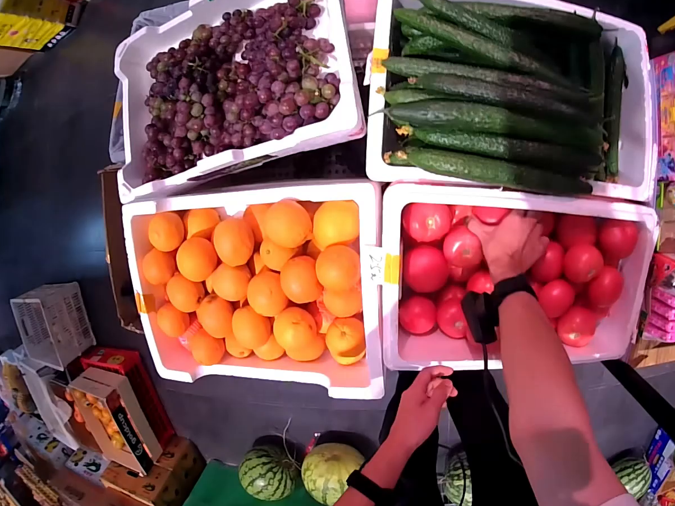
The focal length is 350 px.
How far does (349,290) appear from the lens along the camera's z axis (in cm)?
54.8

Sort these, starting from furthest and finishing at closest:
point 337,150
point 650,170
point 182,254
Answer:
point 337,150
point 182,254
point 650,170

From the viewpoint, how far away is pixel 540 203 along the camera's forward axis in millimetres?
429

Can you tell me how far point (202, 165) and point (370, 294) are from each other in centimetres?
37.7

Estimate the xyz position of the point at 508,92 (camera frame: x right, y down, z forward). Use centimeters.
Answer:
(20.5, -20.8, 36.4)

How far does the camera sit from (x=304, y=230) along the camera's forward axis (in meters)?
0.546

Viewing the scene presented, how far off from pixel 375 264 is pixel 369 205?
8.6 cm

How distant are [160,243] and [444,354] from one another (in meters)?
0.557

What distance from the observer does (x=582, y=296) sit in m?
0.484

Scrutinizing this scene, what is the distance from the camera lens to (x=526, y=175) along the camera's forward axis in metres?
0.409

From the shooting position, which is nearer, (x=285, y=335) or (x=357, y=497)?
(x=357, y=497)

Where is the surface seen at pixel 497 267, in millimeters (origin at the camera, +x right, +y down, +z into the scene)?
(206, 19, 413)

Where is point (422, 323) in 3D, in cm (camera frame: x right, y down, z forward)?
(14.4, 12.3, 57.6)

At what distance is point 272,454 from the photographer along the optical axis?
3.828 feet

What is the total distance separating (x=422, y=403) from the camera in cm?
41.2

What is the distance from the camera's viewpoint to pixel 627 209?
0.397 metres

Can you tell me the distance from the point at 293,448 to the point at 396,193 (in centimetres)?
118.6

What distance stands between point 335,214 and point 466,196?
8.28 inches

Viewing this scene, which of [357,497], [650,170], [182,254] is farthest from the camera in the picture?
[182,254]

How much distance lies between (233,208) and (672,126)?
0.860 metres

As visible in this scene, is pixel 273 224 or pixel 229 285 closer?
pixel 273 224

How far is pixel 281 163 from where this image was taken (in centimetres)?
95.8

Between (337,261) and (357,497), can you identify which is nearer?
(357,497)
